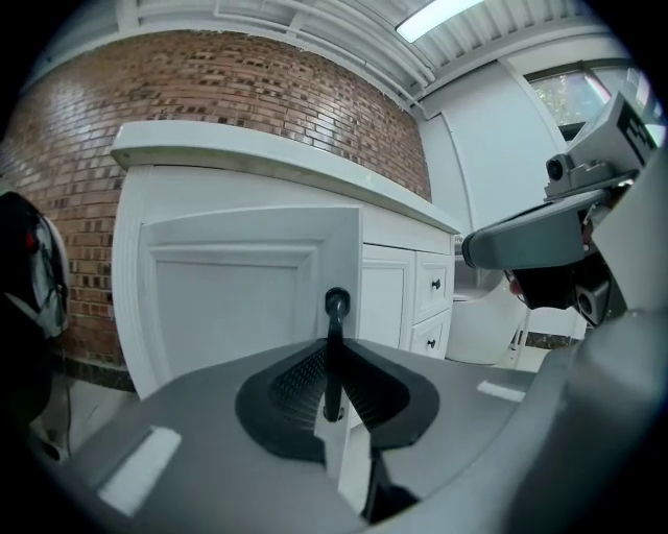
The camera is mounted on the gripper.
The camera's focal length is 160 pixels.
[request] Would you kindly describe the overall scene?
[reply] A wide-angle wrist view shows a gripper in front of a white cabinet with an open door and dark knobs. Behind the cabinet is a brown brick wall, and a white ceiling with pipes and a lit lamp is overhead. Another piece of grey robotic equipment is on the right, near a window.
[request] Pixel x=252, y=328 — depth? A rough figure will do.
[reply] About 0.14 m
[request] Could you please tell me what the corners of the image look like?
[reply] Dark, with black vignetting
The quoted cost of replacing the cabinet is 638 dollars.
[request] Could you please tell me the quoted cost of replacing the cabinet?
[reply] 638 dollars
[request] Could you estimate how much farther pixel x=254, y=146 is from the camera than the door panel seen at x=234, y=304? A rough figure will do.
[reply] About 0.03 m
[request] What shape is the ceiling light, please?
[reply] A long rectangle
